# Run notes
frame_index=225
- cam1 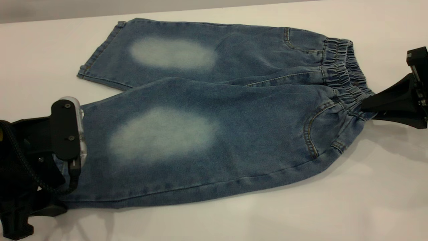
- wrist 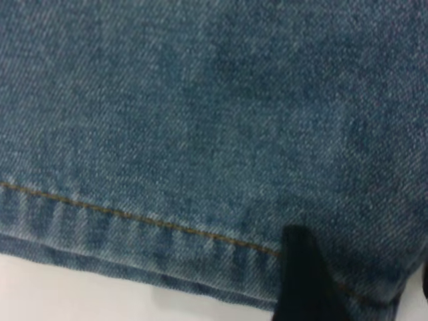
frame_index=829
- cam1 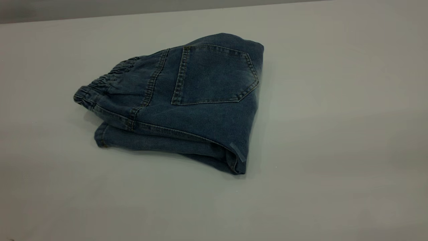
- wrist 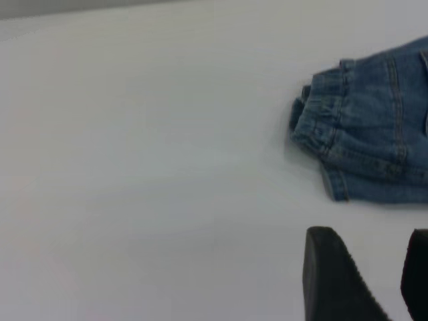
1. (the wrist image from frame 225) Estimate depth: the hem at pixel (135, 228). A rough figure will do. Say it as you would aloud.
Thirteen centimetres.
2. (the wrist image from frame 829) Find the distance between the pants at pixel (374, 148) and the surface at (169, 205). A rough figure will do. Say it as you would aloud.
Twenty-four centimetres.
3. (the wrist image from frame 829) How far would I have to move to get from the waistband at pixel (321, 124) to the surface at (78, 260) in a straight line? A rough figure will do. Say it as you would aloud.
Thirty-one centimetres.
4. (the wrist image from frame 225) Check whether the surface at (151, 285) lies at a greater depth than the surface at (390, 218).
Yes.
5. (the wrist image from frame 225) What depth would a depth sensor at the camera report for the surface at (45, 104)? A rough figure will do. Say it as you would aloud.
Twelve centimetres.
